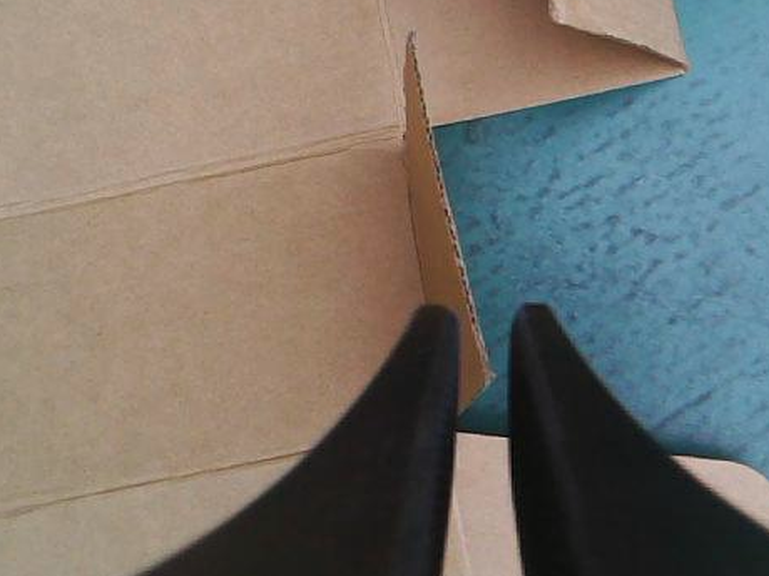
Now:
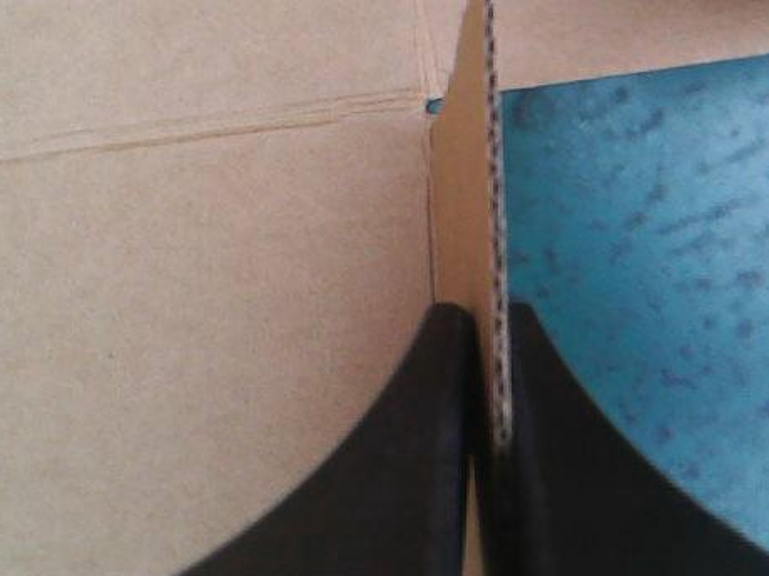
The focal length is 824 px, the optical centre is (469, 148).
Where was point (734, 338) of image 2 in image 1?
[607, 255]
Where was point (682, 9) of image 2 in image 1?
[557, 65]
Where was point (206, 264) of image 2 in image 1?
[271, 249]
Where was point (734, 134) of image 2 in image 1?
[596, 136]
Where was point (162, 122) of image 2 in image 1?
[234, 160]
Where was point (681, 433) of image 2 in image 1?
[583, 317]
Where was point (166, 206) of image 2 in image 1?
[240, 214]
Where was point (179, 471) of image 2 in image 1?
[263, 387]
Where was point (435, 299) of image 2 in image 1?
[424, 254]
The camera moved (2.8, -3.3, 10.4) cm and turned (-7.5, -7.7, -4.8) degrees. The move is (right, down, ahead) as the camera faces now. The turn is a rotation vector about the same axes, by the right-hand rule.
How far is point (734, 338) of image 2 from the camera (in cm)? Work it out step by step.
Match in image 1: (607, 255)
Lens distortion: small
Without the rotation = (607, 255) rotated by (7.5, 7.7, 4.8) degrees = (717, 164)
Parallax in y = 164 - 338 = -174 px
Pixels from centre = 164 - 148 = 16 px
Depth = (focal length * move down - pixels from centre * move ahead) / parallax = (824 * (-3.3) - 16 * 10.4) / (-174) = (-2719.2 - 166.4) / (-174) = -2885.6 / (-174) = 16.6 cm
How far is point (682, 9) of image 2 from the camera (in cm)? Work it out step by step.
Match in image 1: (557, 65)
Lens distortion: small
Without the rotation = (557, 65) rotated by (7.5, 7.7, 4.8) degrees = (686, -37)
Parallax in y = -37 - 9 = -46 px
Pixels from centre = -37 - 148 = -185 px
Depth = (focal length * move down - pixels from centre * move ahead) / parallax = (824 * (-3.3) - (-185) * 10.4) / (-46) = (-2719.2 - (-1924)) / (-46) = -795.2 / (-46) = 17.3 cm
